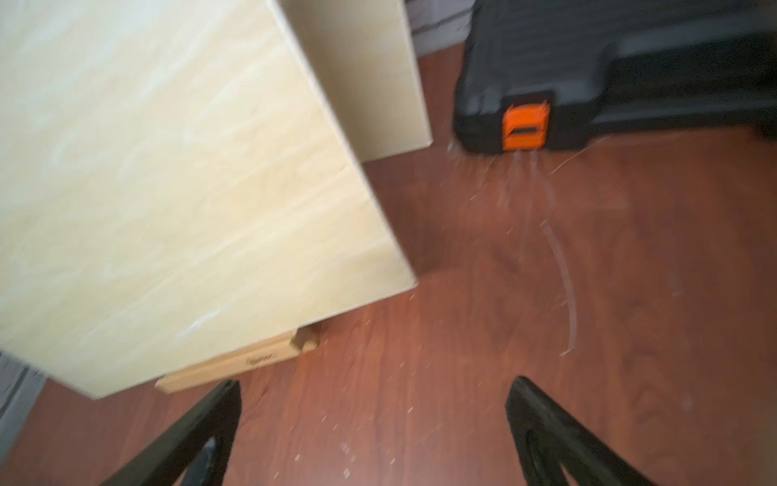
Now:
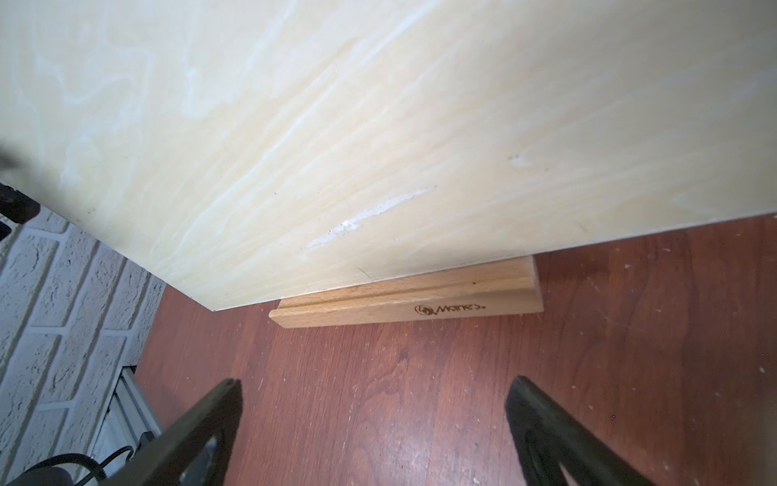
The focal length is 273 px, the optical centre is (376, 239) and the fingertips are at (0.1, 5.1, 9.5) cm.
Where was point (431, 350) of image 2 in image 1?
[281, 383]
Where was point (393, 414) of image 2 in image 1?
[256, 432]
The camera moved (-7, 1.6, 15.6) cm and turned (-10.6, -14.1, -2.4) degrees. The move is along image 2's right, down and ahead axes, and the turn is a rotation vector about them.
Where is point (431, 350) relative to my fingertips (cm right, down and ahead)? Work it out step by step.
Match in image 1: (281, 383)
Lens distortion: small
Without the rotation = (281, 383) rotated by (10.6, 14.1, 2.4) degrees = (352, 316)
Shift in x = 352 - 431 = -79 px
Pixels from centre = 352 - 376 = -24 px
Depth = (focal length × move right - pixels from centre × move ahead) / shift = (273 × (-7) - (-24) × 15.6) / (-79) = (-1911 - (-374.4)) / (-79) = -1536.6 / (-79) = 19.5 cm
Right of the camera ≈ 3.9 cm
Down from the camera ≈ 7.4 cm
From the fingertips = (right, down, depth) - fingertips = (3.9, 7.4, 19.5) - (0.1, 5.1, 9.5) = (3.8, 2.3, 10.0) cm
Is that point where the fingertips would close? no
